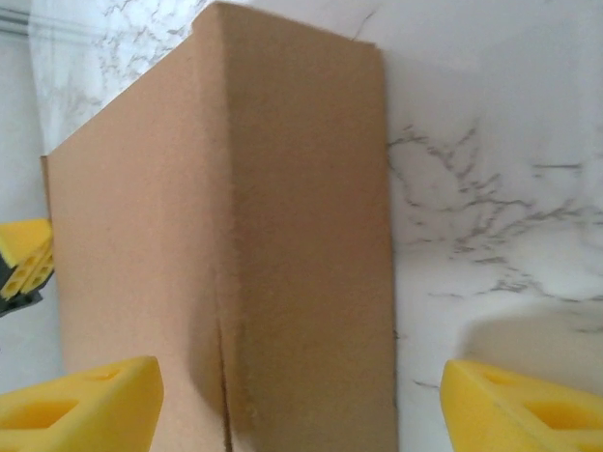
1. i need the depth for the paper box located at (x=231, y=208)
3.1 inches, roughly.
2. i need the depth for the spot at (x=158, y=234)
4.4 inches, roughly.
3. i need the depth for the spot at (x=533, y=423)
2.4 inches, roughly.
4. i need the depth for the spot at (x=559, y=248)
3.0 inches, roughly.
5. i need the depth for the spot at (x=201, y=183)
3.4 inches, roughly.
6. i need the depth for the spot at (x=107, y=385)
2.9 inches, roughly.
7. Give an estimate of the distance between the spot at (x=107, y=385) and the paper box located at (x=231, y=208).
It's about 1.7 inches.
